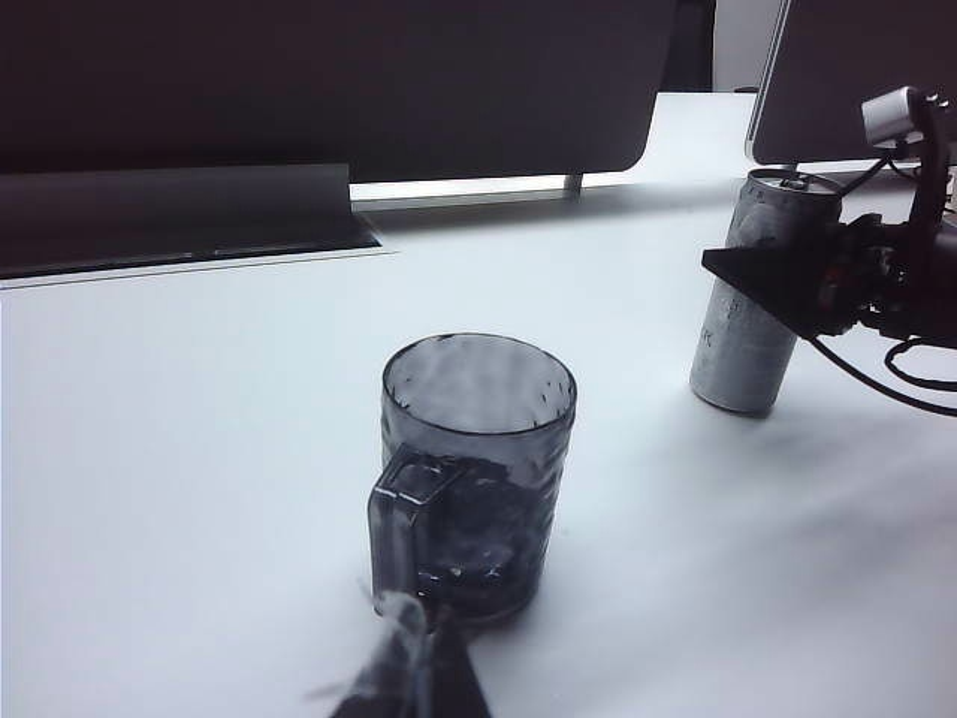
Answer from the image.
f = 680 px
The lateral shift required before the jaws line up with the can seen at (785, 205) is 16.6 centimeters to the right.
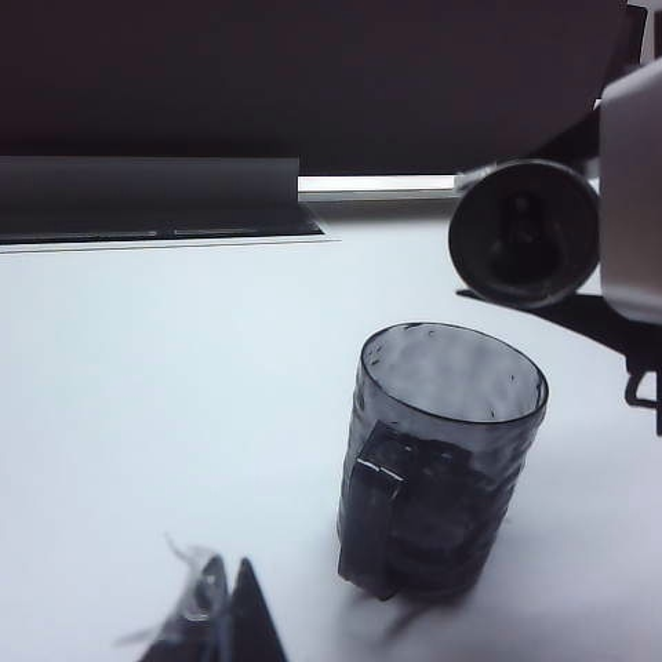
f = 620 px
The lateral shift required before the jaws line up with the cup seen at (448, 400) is 8.5 centimeters to the right.
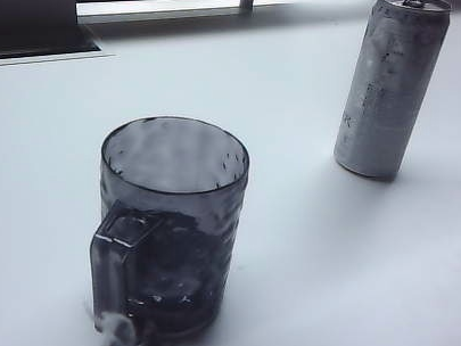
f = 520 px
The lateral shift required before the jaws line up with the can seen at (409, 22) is 16.7 centimeters to the right.
